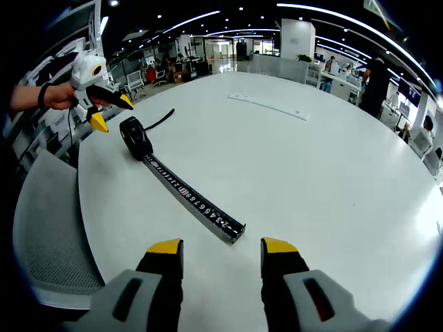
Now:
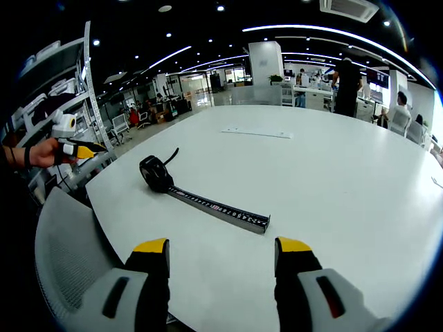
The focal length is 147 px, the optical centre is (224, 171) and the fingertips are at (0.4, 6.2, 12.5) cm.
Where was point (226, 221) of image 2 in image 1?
[191, 213]
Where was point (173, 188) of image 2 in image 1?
[150, 156]
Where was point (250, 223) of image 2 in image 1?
[218, 227]
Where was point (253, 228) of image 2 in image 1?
[220, 234]
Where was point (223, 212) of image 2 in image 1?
[189, 201]
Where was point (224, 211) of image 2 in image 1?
[192, 199]
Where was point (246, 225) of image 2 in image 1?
[212, 227]
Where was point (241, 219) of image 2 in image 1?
[207, 217]
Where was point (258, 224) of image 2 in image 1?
[228, 230]
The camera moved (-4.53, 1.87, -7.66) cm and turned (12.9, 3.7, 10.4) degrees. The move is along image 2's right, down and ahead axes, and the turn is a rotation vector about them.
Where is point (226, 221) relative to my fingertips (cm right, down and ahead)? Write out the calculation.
In image 1: (191, 213)
Lens distortion: small
Without the rotation = (191, 213) rotated by (-12.9, -3.7, -10.4) degrees = (189, 260)
Disparity in y = 260 − 221 = 39 px
Pixels from centre = 260 − 171 = 89 px
Depth = (focal length × move down − pixels from centre × move ahead) / disparity = (147 × 1.87 − 89 × (-7.66)) / 39 = (274.89 − (-681.74)) / 39 = 956.63 / 39 = 24.5 cm
Right of the camera ≈ 0.4 cm
Down from the camera ≈ 8.8 cm
Offset = (right, down, depth) − fingertips = (0.4, 8.8, 24.5) − (0.4, 6.2, 12.5) = (0.0, 2.6, 12.0) cm
Would closing now pinch that exact spot? no
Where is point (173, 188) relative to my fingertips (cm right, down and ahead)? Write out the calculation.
In image 1: (150, 156)
Lens distortion: too large to triangulate
Depth by eye ≈ 34.2 cm
Right of the camera ≈ -12.4 cm
Down from the camera ≈ 4.2 cm
Offset = (right, down, depth) − fingertips = (-12.4, 4.2, 34.2) − (0.4, 6.2, 12.5) = (-12.8, -2.0, 21.7) cm
Would closing now pinch that exact spot? no
